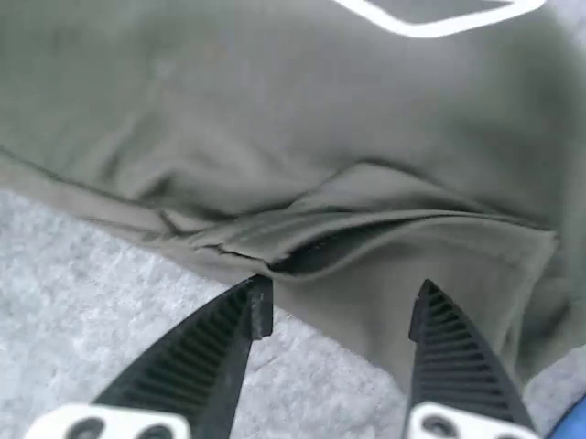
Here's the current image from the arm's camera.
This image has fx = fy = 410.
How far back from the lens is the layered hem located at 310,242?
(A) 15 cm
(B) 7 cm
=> (A) 15 cm
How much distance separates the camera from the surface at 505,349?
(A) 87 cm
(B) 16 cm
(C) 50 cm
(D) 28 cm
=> (B) 16 cm
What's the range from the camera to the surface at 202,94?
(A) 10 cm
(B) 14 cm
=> (B) 14 cm
